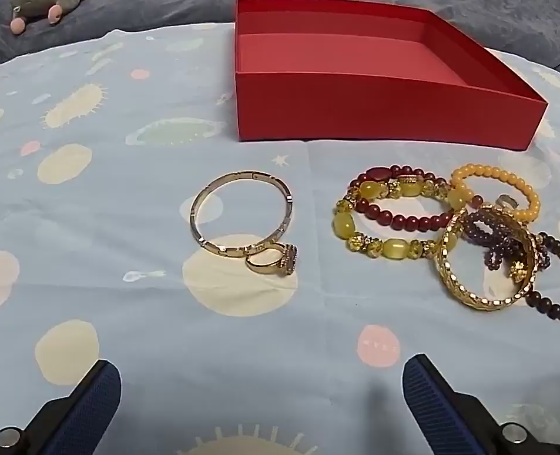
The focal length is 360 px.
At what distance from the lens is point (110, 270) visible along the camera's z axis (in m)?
0.167

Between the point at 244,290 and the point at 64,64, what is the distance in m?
0.406

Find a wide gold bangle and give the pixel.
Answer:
(482,294)

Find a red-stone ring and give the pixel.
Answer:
[276,260]

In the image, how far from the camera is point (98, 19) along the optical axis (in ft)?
2.527

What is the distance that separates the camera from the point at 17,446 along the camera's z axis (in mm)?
54

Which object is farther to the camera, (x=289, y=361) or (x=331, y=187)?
(x=331, y=187)

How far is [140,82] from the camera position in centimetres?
30.8

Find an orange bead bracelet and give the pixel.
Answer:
(495, 173)

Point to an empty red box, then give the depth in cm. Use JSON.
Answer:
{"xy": [376, 106], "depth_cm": 22.3}

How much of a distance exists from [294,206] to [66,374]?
0.472ft

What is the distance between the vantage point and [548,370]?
13.2 cm

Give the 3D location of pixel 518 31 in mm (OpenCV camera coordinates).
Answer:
(714, -596, 786)

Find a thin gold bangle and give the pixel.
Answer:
(200, 221)

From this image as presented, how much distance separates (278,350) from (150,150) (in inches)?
6.41

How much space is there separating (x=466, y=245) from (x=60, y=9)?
3.638ft

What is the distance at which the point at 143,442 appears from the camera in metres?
0.113

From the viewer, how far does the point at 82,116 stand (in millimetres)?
270

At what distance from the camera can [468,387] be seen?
13.0cm

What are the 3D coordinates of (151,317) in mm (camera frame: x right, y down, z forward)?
(-57, 39, 150)

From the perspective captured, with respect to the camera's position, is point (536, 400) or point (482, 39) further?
point (482, 39)
